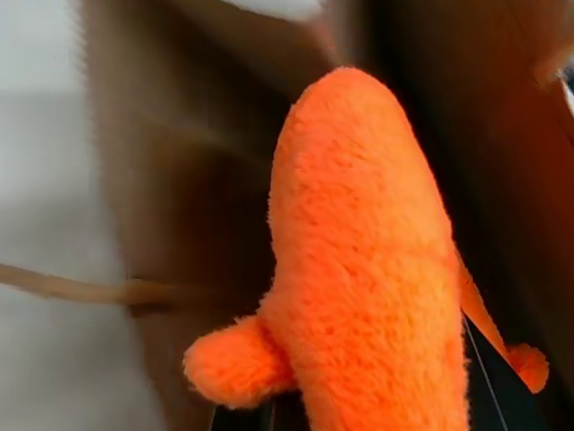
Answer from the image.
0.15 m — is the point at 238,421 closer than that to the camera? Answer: Yep.
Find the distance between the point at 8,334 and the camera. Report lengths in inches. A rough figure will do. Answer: 6 in.
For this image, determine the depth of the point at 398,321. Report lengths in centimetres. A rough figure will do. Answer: 6 cm.
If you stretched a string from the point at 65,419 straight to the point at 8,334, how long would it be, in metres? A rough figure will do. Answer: 0.03 m.
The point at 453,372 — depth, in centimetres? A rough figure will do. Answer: 6 cm.
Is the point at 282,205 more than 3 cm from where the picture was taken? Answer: Yep.
